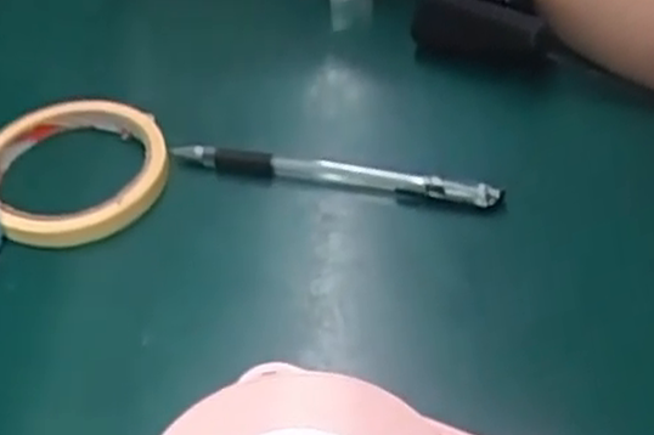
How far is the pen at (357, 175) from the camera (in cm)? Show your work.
Opposite edges: (171, 153), (503, 198)
True size across the line of sight ≈ 16.0 cm
Apparent size = √((503 - 171)² + (198 - 153)²) = 335 px
Focal length ≈ 910 px
Distance from the camera = focal length × true size / apparent size = 910 × 16.0 / 335 = 43.5 cm
